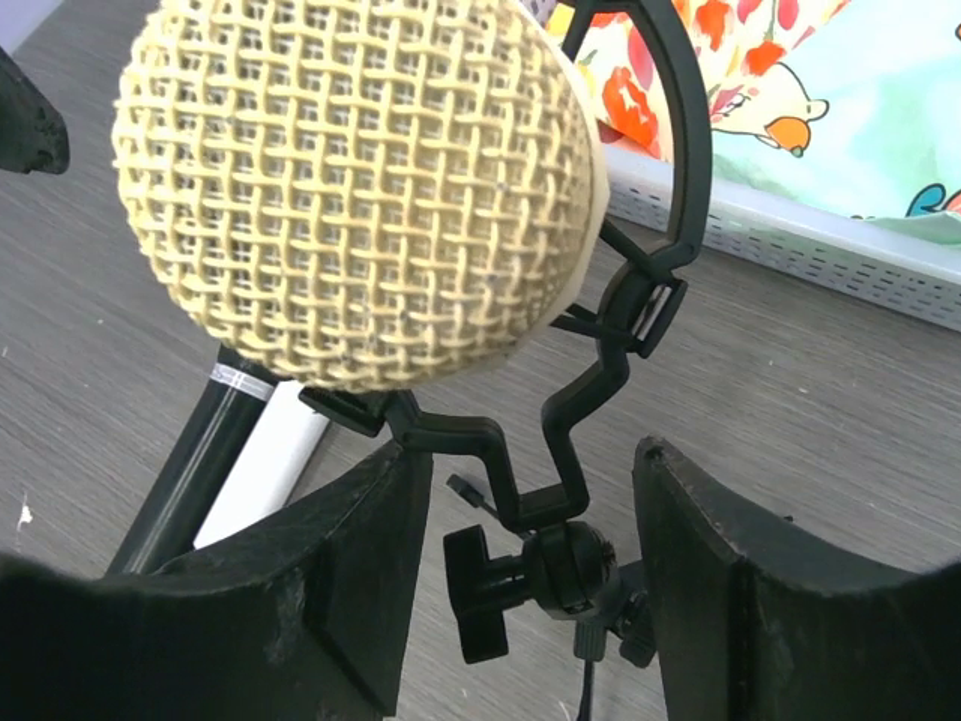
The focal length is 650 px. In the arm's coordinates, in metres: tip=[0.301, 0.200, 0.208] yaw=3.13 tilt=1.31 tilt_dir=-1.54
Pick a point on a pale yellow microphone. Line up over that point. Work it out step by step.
Pale yellow microphone: pixel (362, 179)
Spot straight below the gripper: (529, 447)
Offset right in the image ≈ -0.006 m
Offset up in the image ≈ 0.008 m
Image right, in the arm's axes = (cos(yaw), sin(yaw)) = (cos(3.13), sin(3.13)) = (-1.000, 0.012)
Image up, in the arm's axes = (-sin(yaw), cos(yaw)) = (-0.012, -1.000)
Move = offset right · image right + offset up · image up = -0.006 · (-1.000, 0.012) + 0.008 · (-0.012, -1.000) = (0.006, -0.008) m
Target = tip + move = (0.301, 0.200) + (0.006, -0.008) = (0.307, 0.192) m
Length of the move = √(0.006² + (-0.008)²) = 0.010 m
Already lined up (within 0.02 m)? 0.010 < 0.02, so yes
